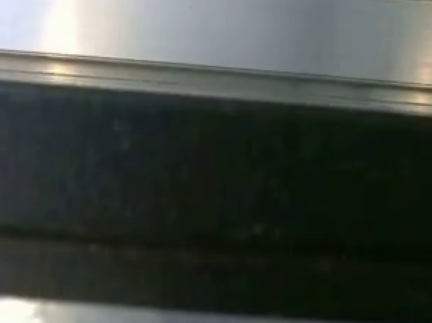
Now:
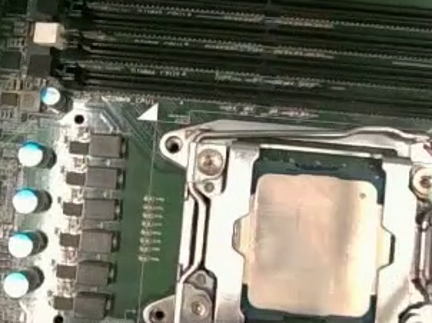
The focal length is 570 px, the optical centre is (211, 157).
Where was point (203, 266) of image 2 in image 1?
out of view
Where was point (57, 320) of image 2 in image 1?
out of view
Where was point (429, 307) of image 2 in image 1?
out of view
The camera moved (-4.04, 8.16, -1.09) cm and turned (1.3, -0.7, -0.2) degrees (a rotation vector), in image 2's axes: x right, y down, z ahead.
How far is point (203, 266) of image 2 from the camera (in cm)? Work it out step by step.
Same point in image 1: out of view, so can't triangulate
Estimated depth ≈ 18.2 cm
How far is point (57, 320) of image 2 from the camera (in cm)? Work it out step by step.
Same point in image 1: out of view, so can't triangulate
Estimated depth ≈ 18.4 cm
